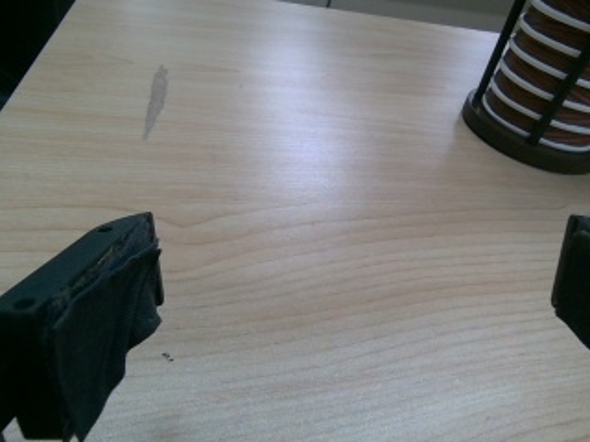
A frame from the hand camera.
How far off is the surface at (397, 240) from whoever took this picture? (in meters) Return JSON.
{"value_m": 0.185}

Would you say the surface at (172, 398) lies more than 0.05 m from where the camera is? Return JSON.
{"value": true}

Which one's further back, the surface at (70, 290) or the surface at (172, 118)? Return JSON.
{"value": "surface at (172, 118)"}

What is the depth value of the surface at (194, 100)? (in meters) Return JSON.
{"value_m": 0.252}

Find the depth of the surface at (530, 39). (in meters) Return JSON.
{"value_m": 0.239}

